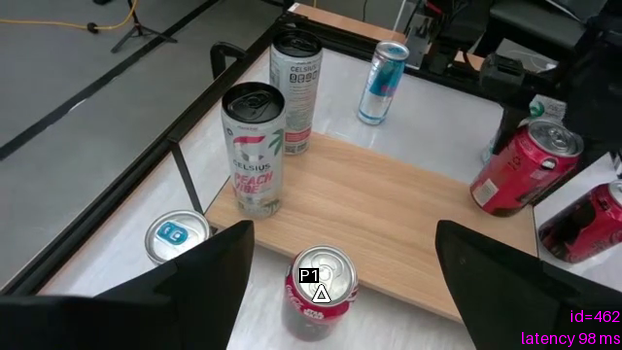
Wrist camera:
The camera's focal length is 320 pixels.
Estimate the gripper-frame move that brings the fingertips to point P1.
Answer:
4 millimetres left, 121 millimetres down and 114 millimetres forward to get there.
